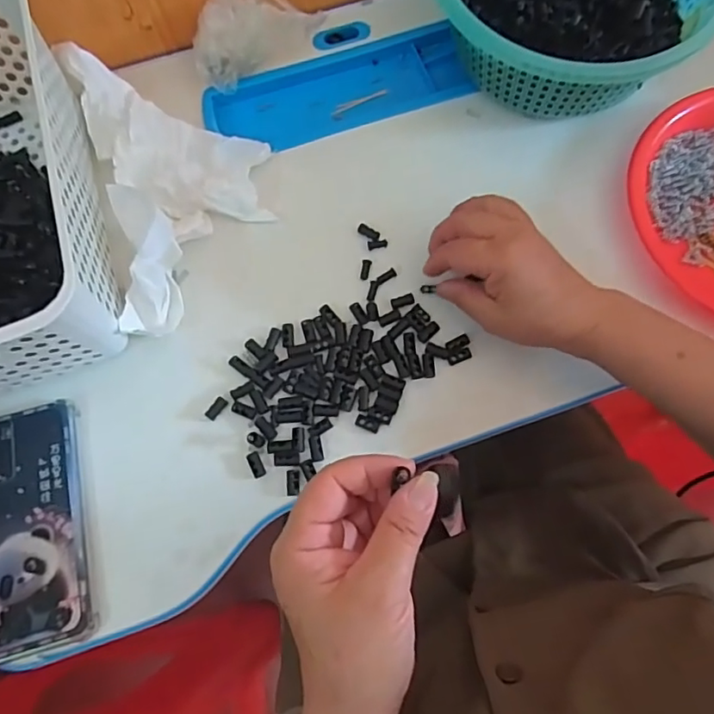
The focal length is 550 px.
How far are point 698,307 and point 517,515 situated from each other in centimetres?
22.3

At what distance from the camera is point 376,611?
239 millimetres

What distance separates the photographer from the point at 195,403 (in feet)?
1.403

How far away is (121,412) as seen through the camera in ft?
1.401

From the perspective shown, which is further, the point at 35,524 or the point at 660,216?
the point at 660,216

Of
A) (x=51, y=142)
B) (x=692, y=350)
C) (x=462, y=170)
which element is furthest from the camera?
(x=462, y=170)

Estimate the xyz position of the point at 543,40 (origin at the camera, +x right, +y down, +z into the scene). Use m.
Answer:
(0.155, -0.263, 0.439)

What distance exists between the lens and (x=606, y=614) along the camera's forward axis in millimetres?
318

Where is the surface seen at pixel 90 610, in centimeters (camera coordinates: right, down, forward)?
(-17.9, 17.0, 38.8)

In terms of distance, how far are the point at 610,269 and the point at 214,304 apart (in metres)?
0.317

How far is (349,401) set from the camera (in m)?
0.417

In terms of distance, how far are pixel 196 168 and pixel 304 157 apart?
0.313 ft

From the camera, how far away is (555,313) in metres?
0.359

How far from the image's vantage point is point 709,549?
452mm

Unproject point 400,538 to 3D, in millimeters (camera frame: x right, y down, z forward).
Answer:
(20, 80, 249)

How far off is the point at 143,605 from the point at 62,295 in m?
0.214

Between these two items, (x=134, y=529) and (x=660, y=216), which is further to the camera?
(x=660, y=216)

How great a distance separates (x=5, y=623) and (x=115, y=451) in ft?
0.414

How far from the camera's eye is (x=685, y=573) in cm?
43.0

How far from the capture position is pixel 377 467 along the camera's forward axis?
0.268 meters

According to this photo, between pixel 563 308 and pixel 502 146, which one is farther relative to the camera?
pixel 502 146

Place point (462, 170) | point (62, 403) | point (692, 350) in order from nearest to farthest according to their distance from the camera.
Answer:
point (692, 350)
point (62, 403)
point (462, 170)

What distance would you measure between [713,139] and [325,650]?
51.3cm
